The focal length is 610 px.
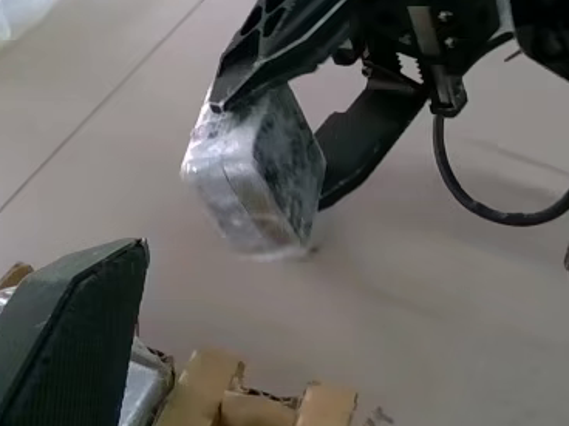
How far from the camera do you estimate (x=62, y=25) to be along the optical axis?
0.458 metres

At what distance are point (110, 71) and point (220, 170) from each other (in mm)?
293

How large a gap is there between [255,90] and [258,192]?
0.096 feet

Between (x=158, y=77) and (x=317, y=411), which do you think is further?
(x=158, y=77)

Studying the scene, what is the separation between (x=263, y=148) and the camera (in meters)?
0.164

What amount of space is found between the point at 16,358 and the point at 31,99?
0.354m

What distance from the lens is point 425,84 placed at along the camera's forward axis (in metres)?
0.220

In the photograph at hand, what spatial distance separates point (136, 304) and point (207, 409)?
0.385 ft

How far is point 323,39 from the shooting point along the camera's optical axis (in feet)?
0.564

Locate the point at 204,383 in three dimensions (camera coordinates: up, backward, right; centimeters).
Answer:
(-6.0, -21.2, -2.8)

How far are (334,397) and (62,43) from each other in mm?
340

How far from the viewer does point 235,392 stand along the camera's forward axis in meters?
0.209

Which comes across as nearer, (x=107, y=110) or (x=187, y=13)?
(x=107, y=110)

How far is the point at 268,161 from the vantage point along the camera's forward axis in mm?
166

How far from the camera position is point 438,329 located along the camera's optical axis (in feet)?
0.975

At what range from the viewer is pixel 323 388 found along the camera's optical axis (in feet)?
0.712

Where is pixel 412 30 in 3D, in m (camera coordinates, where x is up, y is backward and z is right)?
(0.060, -0.197, 0.042)

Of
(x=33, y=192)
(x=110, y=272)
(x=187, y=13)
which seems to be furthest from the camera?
(x=187, y=13)

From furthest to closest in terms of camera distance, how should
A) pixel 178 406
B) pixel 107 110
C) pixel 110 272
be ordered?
pixel 107 110
pixel 178 406
pixel 110 272

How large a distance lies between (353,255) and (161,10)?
0.295 m

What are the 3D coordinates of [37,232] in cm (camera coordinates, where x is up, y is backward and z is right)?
(-1.0, -31.0, -12.4)

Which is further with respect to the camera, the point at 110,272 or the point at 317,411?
the point at 317,411

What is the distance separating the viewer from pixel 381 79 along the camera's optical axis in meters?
0.232
